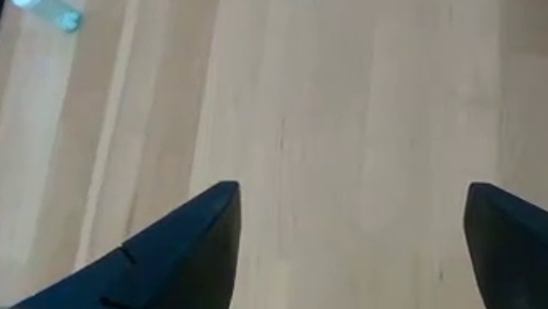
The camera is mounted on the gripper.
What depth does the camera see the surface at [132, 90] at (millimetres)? 480 mm.
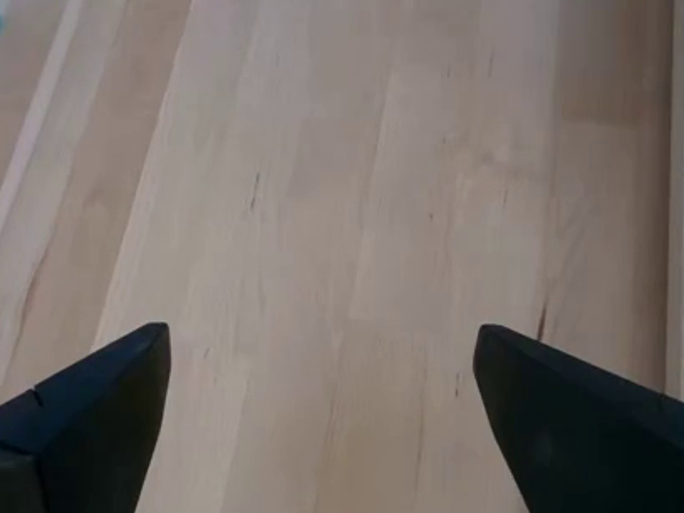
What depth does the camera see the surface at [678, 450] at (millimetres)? 66 mm.
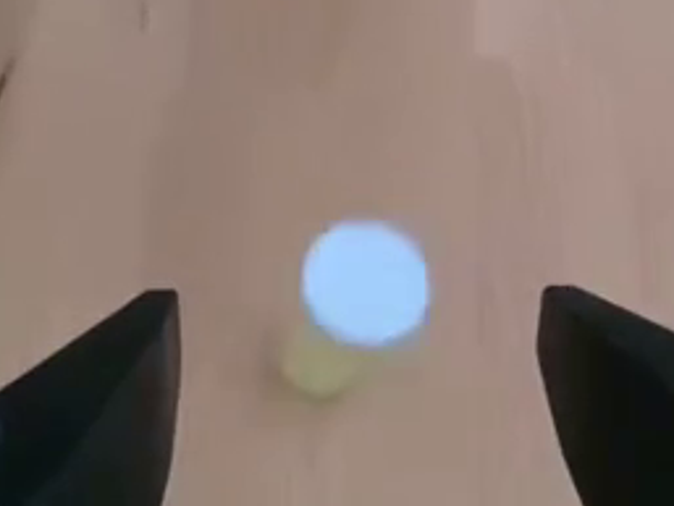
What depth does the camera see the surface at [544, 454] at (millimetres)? 232 mm.
